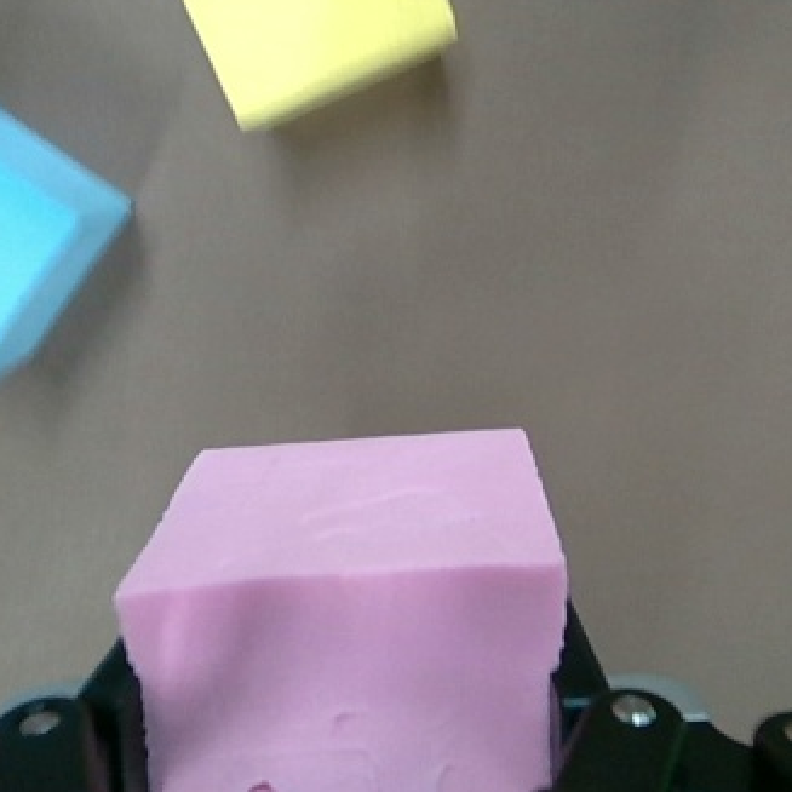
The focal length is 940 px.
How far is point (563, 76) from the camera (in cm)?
29.6
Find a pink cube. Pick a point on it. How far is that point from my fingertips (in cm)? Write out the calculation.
Where the fingertips would meet: at (360, 621), depth ≈ 16.4 cm
Pink cube: at (345, 609), depth ≈ 12.2 cm
Ahead = object depth - fingertip depth = 12.2 - 16.4 = -4.2 cm
Right of the fingertips ≈ 0.1 cm
Down from the fingertips ≈ -1.7 cm
Distance = √(ahead² + right² + down²) = √((-4.2)² + 0.1² + (-1.7)²) = 4.5 cm
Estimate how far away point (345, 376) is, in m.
0.31
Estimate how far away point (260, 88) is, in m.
0.23
